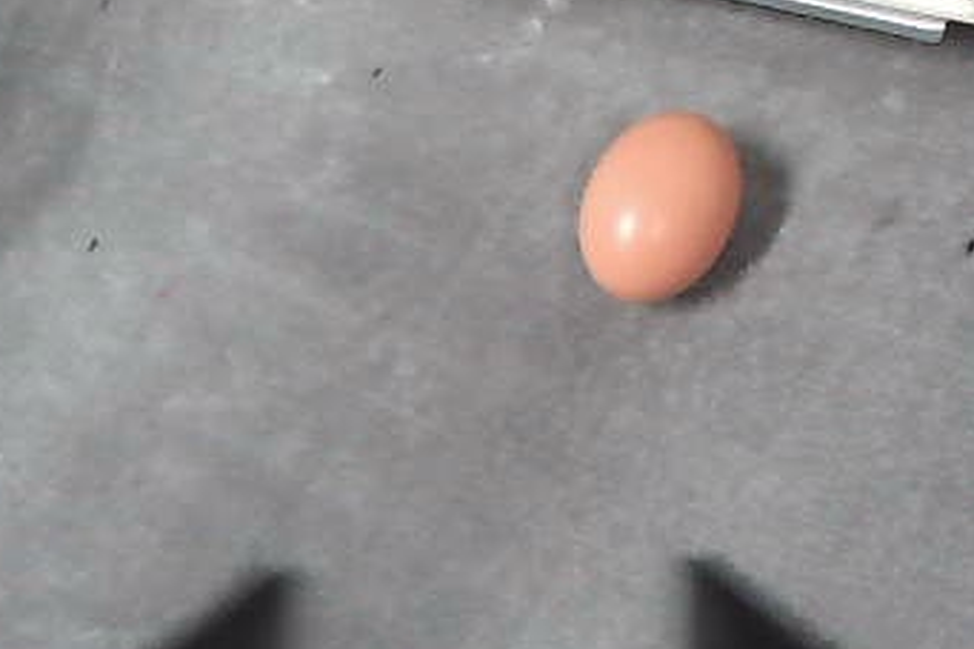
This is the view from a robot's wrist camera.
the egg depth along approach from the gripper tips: 23.4 centimetres
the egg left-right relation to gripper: right
